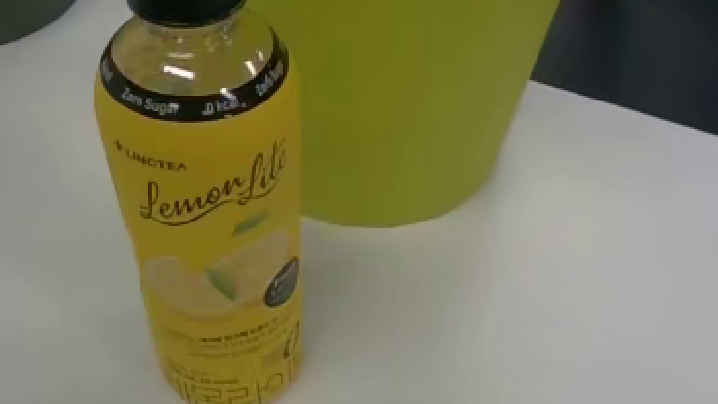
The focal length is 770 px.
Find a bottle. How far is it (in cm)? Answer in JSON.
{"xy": [198, 118], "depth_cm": 20.7}
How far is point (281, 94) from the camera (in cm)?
21.9
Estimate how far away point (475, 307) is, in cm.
37.0
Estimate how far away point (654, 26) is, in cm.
183.6
